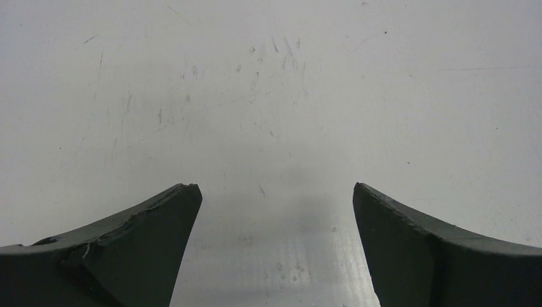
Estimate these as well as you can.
what is distance between the spot at pixel (397,121) and the spot at pixel (383,262)
I need it in inches. My estimate is 6.3 in.
What distance separates the spot at pixel (397,121) from the camera (inches)? It's 9.3 in away.
Check which of the spot at pixel (20,41) and the spot at pixel (428,222) is farther from the camera. I'd go with the spot at pixel (20,41).
At what distance from the camera does the spot at pixel (94,179) appear (inches)? I'd estimate 8.6 in.
